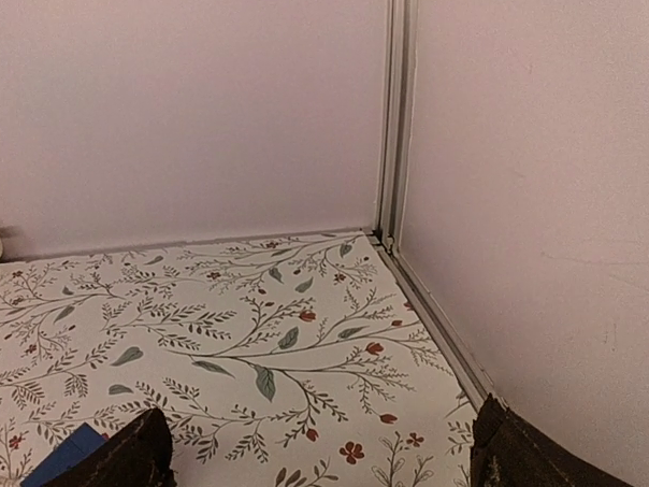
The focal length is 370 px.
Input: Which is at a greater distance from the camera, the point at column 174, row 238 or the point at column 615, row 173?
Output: The point at column 174, row 238 is deeper.
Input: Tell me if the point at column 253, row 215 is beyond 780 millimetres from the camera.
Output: no
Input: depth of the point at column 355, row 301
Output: Around 368 millimetres.
